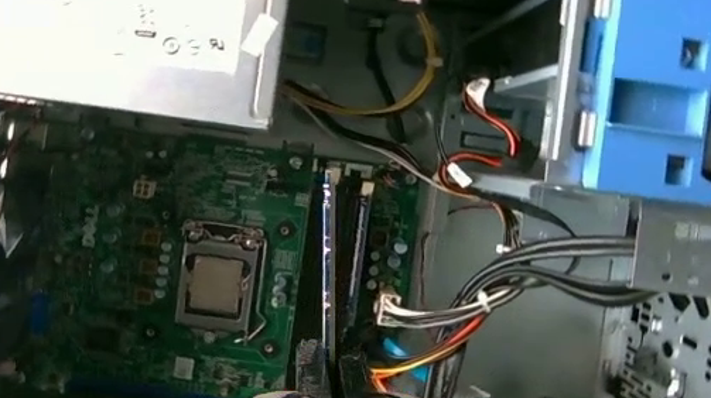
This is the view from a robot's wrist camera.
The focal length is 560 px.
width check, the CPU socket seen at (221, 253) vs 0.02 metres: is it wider yep
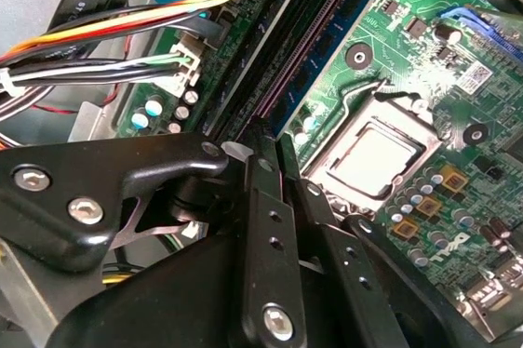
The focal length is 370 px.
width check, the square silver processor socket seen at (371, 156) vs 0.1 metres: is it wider nope
